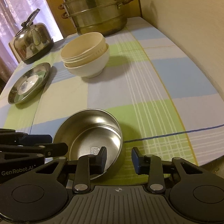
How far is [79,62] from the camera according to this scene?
0.26 metres

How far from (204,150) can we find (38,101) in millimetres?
426

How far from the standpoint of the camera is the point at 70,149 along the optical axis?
19.3 centimetres

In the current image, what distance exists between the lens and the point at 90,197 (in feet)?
0.16

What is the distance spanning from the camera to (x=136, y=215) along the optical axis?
0.04 m

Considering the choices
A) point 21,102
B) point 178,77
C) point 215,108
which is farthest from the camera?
point 21,102

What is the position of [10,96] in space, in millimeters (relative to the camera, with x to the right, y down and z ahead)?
(-399, -68, 385)

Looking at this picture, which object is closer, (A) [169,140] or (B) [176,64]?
(A) [169,140]

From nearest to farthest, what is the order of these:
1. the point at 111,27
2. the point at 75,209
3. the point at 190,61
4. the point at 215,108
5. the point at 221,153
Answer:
the point at 75,209, the point at 221,153, the point at 215,108, the point at 190,61, the point at 111,27

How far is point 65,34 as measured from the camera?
26.32 inches

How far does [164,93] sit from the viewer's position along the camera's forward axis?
24.5 centimetres

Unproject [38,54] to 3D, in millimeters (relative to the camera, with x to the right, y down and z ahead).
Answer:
(-398, -316, 564)

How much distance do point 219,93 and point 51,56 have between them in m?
0.66

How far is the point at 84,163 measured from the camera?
0.08 meters

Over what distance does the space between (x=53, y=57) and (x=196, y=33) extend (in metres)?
0.57

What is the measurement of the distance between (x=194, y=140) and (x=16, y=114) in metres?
0.50

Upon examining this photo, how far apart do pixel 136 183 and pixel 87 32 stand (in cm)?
56.3

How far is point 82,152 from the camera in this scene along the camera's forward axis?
18.7 centimetres

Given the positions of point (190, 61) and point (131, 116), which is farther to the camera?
point (190, 61)

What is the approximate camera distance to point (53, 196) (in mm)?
45

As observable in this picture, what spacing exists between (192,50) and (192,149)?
0.27 metres

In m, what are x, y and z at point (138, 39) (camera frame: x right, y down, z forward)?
(0.093, -0.272, 0.416)

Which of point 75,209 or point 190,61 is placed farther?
point 190,61
